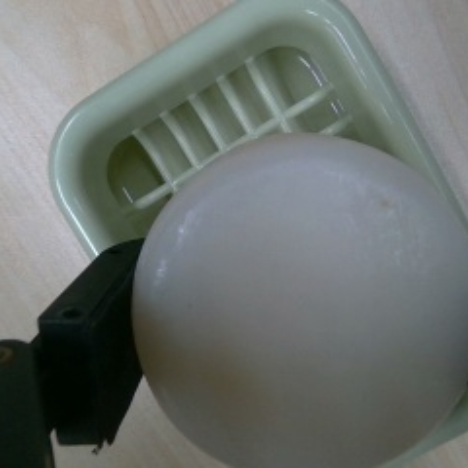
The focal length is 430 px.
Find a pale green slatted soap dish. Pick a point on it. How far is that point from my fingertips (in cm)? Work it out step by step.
Where the fingertips would meet: at (286, 258), depth ~ 11.2 cm
Pale green slatted soap dish: at (275, 71), depth ~ 11.6 cm
Ahead = object depth - fingertip depth = 11.6 - 11.2 = 0.4 cm
Right of the fingertips ~ -0.2 cm
Down from the fingertips ~ -5.1 cm
Straight-line distance = sqrt(ahead**2 + right**2 + down**2) = sqrt(0.4**2 + (-0.2)**2 + (-5.1)**2) = 5.1 cm
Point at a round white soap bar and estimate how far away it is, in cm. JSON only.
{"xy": [309, 287], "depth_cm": 7.2}
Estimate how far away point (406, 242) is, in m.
0.072
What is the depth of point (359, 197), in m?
0.071
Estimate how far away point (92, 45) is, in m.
0.130
